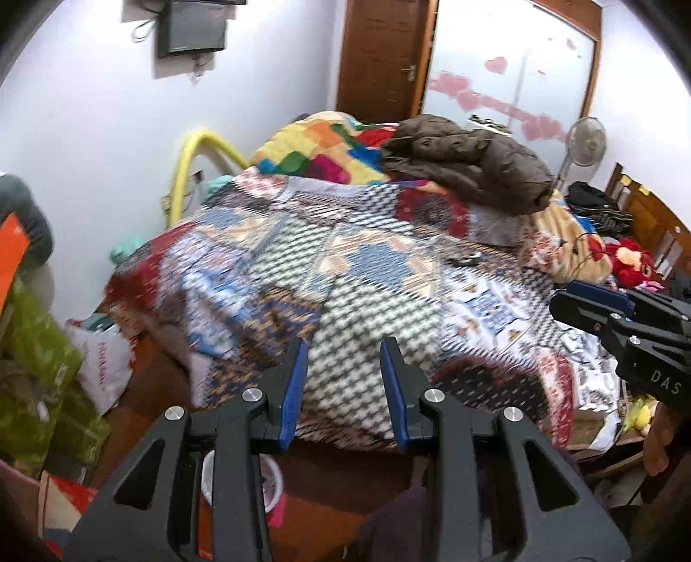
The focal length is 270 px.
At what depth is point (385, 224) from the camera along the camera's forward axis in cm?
61.1

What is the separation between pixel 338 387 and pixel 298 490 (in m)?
0.451

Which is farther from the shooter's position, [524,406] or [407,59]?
[407,59]

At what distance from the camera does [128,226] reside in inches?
33.71

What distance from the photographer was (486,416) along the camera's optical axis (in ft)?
0.245

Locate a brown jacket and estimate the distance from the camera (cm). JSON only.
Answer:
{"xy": [471, 164], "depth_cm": 61.5}

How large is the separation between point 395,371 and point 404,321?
32.4 centimetres

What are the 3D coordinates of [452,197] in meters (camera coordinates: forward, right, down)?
(0.660, 0.292, -0.221)

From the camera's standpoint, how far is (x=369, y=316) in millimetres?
415

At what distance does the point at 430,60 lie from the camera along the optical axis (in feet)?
4.994

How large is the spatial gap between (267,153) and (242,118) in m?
0.895

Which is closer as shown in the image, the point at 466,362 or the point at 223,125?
the point at 466,362

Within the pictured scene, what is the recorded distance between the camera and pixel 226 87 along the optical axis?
1.104m

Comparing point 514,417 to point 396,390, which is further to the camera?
point 396,390

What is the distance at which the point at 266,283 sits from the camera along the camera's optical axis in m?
0.451

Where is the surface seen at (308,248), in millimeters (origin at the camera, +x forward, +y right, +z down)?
(528, -75, -60)

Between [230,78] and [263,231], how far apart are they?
129.1 centimetres

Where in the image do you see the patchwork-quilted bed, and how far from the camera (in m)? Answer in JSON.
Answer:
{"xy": [346, 268], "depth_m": 0.491}

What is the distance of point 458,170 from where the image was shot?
634 millimetres
